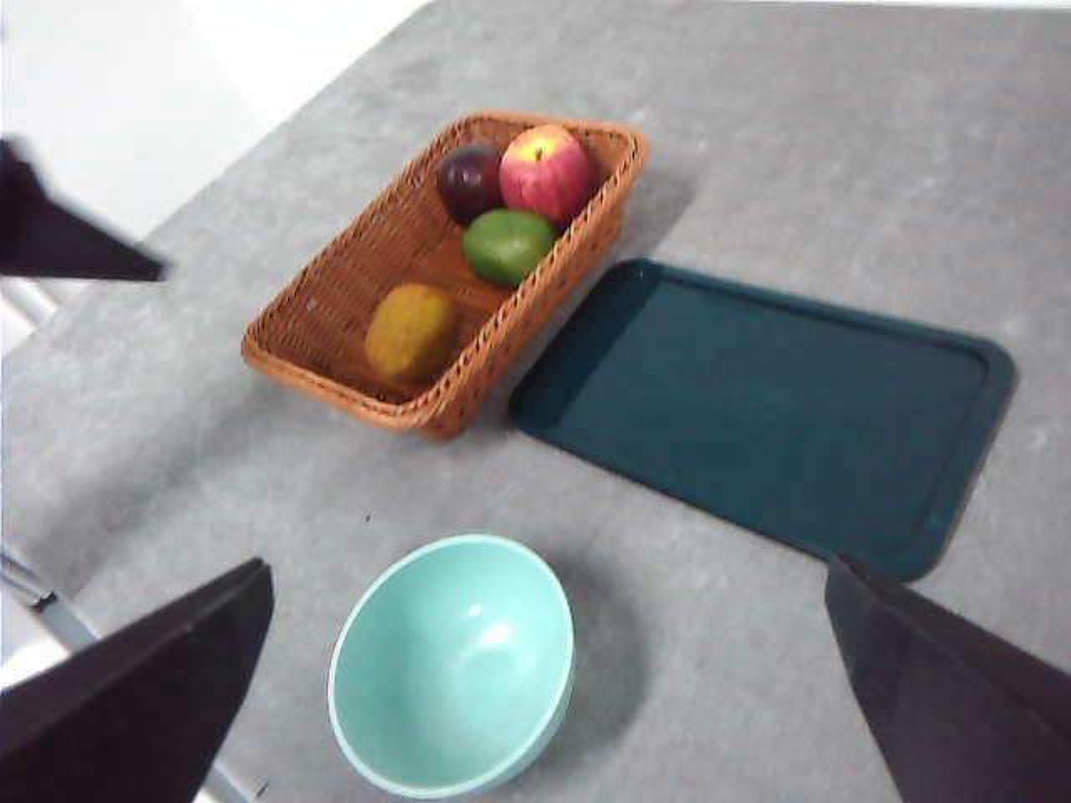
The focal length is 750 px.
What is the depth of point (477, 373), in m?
0.466
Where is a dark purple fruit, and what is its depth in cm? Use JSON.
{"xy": [471, 178], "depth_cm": 56.6}
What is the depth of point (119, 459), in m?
0.585
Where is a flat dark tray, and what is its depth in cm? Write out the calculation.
Pixel: (772, 410)
Edge pixels: (571, 316), (977, 479)
Size in the image = sqrt((977 - 571)^2 + (479 - 316)^2) = 437 px
Physical size: about 27.0 cm
Distance from the camera = focal length * physical size / size in the image = 750 * 27.0 / 437 = 46.3 cm
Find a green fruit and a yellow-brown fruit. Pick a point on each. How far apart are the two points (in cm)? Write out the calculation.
Green fruit: pixel (507, 243), depth: about 52.0 cm
Yellow-brown fruit: pixel (412, 328), depth: about 50.9 cm
Offset across the image: about 8.8 cm
Depth offset = 52.0 - 50.9 = 1.1 cm
Distance = sqrt(offset across the image^2 + depth offset^2) = sqrt(8.8^2 + 1.1^2) = 8.9 cm
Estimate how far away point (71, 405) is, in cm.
64.4
